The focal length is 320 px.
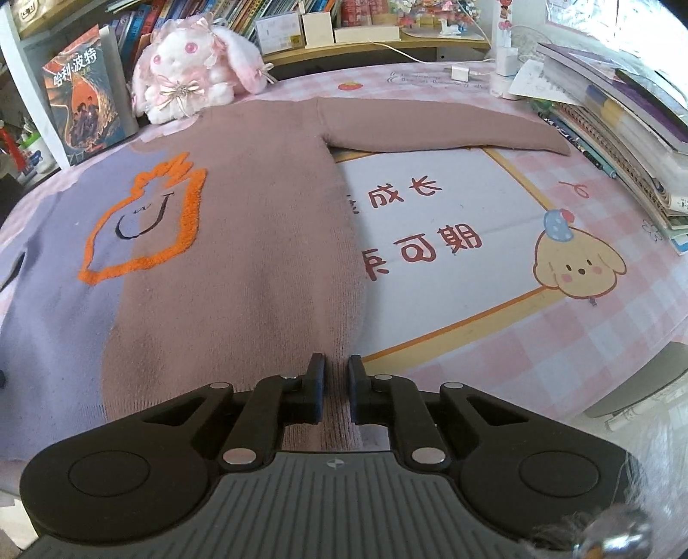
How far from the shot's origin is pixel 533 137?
0.286 metres

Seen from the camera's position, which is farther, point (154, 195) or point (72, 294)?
point (154, 195)

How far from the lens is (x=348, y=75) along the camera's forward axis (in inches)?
17.77

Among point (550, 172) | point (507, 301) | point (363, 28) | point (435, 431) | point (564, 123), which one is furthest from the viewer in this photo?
point (363, 28)

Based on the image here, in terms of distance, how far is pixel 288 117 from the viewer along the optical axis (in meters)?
0.343

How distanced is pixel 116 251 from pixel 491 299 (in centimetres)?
30.1

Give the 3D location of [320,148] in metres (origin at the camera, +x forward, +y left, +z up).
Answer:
(0.283, 0.011, 0.130)

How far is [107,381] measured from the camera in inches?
5.89

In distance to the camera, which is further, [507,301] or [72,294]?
[72,294]

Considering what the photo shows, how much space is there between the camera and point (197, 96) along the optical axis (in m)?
0.398

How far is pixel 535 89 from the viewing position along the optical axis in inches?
11.38

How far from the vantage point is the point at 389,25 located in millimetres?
456

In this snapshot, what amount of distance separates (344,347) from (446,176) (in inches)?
7.45

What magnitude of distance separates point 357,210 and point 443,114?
19.5cm

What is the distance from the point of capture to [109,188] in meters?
0.318

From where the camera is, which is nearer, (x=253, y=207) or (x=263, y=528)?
(x=263, y=528)

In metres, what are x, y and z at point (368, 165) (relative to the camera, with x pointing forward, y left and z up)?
(0.276, -0.032, 0.109)

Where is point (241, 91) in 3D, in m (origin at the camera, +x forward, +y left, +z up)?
(0.427, 0.145, 0.310)

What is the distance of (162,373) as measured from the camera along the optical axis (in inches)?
6.01

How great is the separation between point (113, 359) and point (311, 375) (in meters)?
0.138

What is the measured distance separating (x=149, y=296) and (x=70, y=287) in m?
0.112

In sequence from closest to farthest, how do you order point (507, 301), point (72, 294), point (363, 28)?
point (507, 301)
point (72, 294)
point (363, 28)

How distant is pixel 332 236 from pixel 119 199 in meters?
0.264
